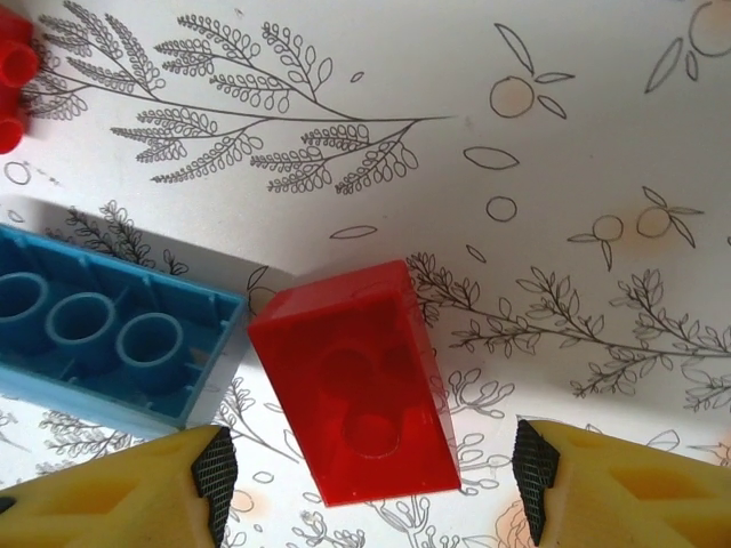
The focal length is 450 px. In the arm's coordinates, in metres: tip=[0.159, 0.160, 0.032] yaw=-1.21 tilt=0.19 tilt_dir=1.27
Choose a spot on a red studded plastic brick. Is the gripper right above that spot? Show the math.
Red studded plastic brick: pixel (340, 341)
Where the gripper would land: (375, 436)
Gap right in the picture: about -0.008 m
Gap up in the picture: about 0.022 m
Picture right, in the arm's axes = (cos(yaw), sin(yaw)) = (cos(-1.21), sin(-1.21)) = (0.353, -0.936)
Picture up, in the arm's axes = (-sin(yaw), cos(yaw)) = (0.936, 0.353)
Move = gap right * picture right + gap up * picture up = -0.008 * (0.353, -0.936) + 0.022 * (0.936, 0.353) = (0.018, 0.015) m
Goal = tip + move = (0.159, 0.160) + (0.018, 0.015) = (0.177, 0.175) m
Length of the move = sqrt(0.018^2 + 0.015^2) = 0.023 m
Lined up (within 0.02 m)? 0.023 >= 0.02, so no
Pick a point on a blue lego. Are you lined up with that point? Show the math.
Blue lego: pixel (133, 348)
Where the gripper would land: (375, 436)
Gap right in the picture: about -0.056 m
Gap up in the picture: about 0.016 m
Picture right, in the arm's axes = (cos(yaw), sin(yaw)) = (cos(-1.21), sin(-1.21)) = (0.353, -0.936)
Picture up, in the arm's axes = (-sin(yaw), cos(yaw)) = (0.936, 0.353)
Move = gap right * picture right + gap up * picture up = -0.056 * (0.353, -0.936) + 0.016 * (0.936, 0.353) = (-0.005, 0.058) m
Goal = tip + move = (0.159, 0.160) + (-0.005, 0.058) = (0.154, 0.218) m
Length of the move = sqrt((-0.005)^2 + 0.058^2) = 0.058 m
Lined up (within 0.02 m)? 0.058 >= 0.02, so no
